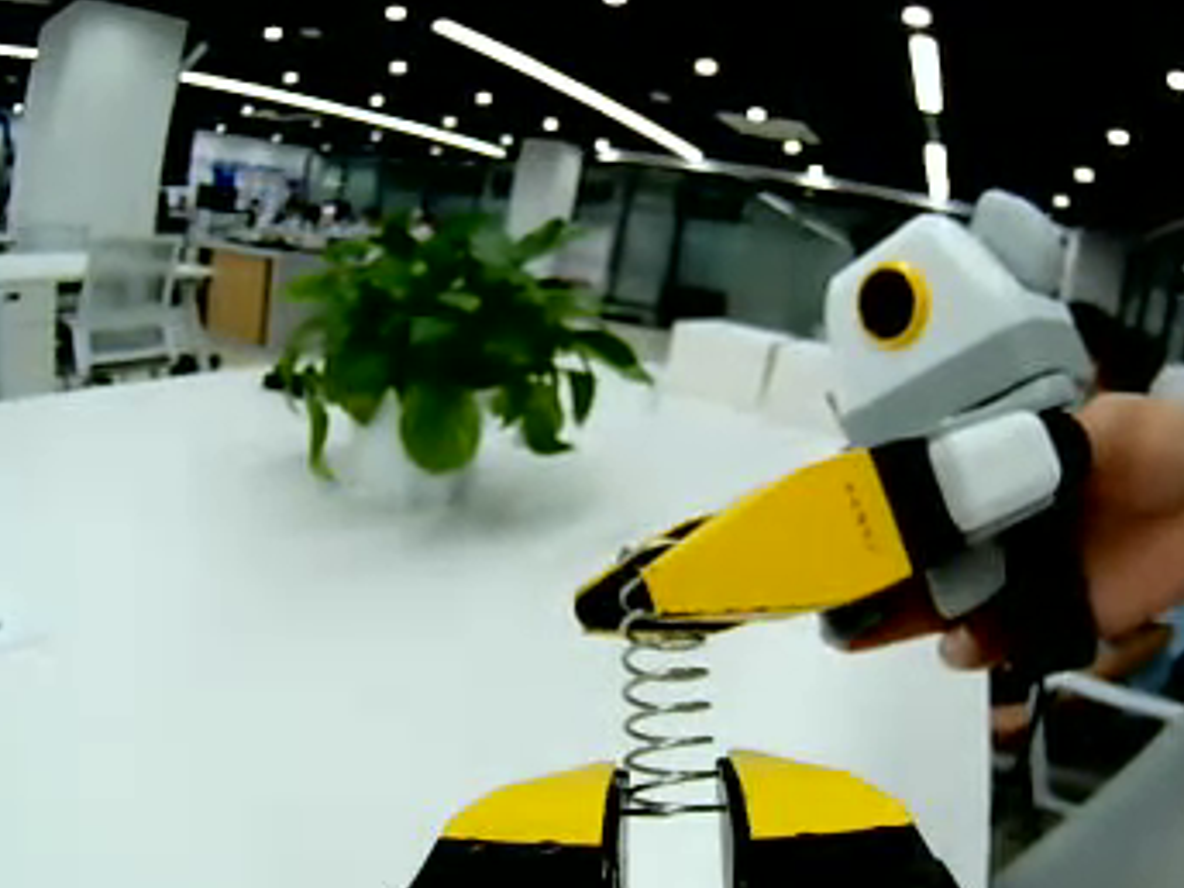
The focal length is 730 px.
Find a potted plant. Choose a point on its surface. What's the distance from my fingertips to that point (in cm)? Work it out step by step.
Where the fingertips would meet: pixel (679, 768), depth ≈ 11.6 cm
Potted plant: pixel (435, 328), depth ≈ 58.2 cm
Forward = object depth - fingertip depth = 58.2 - 11.6 = 46.6 cm
Right of the fingertips ≈ -18.8 cm
Down from the fingertips ≈ -14.0 cm
Distance = sqrt(forward^2 + right^2 + down^2) = sqrt(46.6^2 + (-18.8)^2 + (-14.0)^2) = 52.2 cm
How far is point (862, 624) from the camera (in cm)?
20.4
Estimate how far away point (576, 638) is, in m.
0.53
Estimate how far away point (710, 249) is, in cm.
556.5
